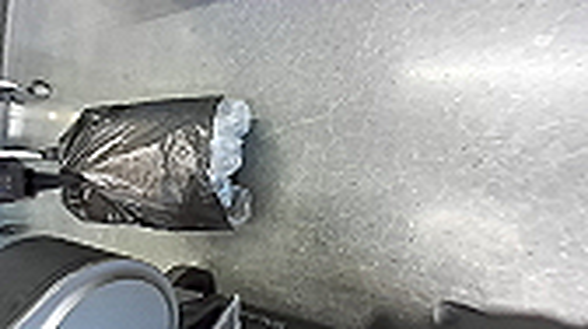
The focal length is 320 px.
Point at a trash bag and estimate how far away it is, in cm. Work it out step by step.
Pixel: (148, 152)
Opposite edges: (155, 103), (155, 225)
Span in the image = 225 - 103 = 122 px
Physical span: about 21.4 cm
Distance from the camera = focal length * physical span / span in the image = 320 * 21.4 / 122 = 56.1 cm
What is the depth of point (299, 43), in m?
0.656
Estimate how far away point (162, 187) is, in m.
0.512
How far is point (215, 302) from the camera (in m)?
0.393
